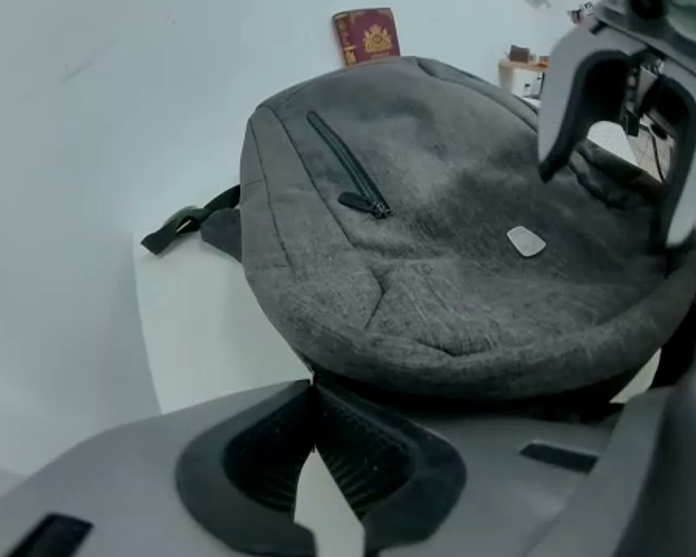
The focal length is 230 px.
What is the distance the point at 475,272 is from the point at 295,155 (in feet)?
0.580

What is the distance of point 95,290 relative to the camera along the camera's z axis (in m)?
0.299

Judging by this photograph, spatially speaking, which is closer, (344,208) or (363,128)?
(344,208)

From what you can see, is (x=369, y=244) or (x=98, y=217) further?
(x=98, y=217)

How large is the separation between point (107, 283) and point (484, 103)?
2.077ft

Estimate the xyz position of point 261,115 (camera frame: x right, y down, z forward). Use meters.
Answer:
(-0.105, -0.208, 0.244)

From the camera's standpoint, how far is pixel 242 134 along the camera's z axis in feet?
1.264

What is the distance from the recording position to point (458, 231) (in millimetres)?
144

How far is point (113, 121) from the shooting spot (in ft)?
0.693

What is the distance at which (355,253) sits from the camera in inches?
5.50

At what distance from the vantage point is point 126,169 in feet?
0.864

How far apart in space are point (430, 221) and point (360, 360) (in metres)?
0.099

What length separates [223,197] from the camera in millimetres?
291

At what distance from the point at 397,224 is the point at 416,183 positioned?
1.52 inches

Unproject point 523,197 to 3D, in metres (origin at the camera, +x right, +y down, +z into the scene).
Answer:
(0.125, -0.054, 0.144)

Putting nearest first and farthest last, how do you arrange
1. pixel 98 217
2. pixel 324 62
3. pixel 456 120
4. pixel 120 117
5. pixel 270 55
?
pixel 456 120
pixel 120 117
pixel 98 217
pixel 270 55
pixel 324 62

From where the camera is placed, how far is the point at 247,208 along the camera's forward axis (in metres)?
0.165
